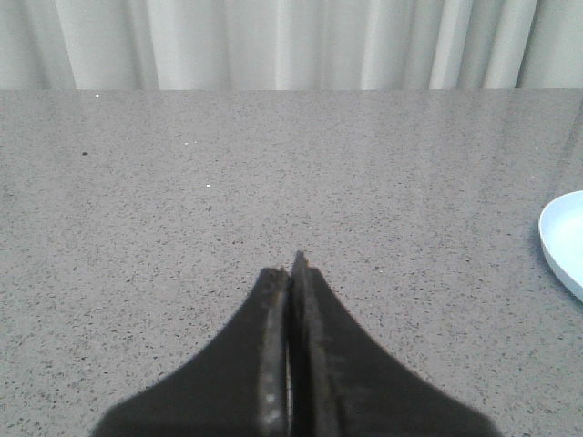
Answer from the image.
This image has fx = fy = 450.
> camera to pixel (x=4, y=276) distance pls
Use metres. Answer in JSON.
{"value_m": 0.346}
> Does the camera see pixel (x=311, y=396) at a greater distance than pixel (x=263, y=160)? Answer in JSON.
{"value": false}
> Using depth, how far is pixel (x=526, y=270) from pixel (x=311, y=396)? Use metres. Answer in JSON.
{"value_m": 0.330}
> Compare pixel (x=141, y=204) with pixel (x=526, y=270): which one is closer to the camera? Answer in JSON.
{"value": "pixel (x=526, y=270)"}
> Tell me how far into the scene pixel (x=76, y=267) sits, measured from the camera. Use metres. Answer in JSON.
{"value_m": 0.354}
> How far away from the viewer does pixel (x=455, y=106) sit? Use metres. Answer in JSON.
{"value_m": 0.631}
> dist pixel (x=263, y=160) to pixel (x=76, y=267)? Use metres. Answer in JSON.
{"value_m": 0.222}
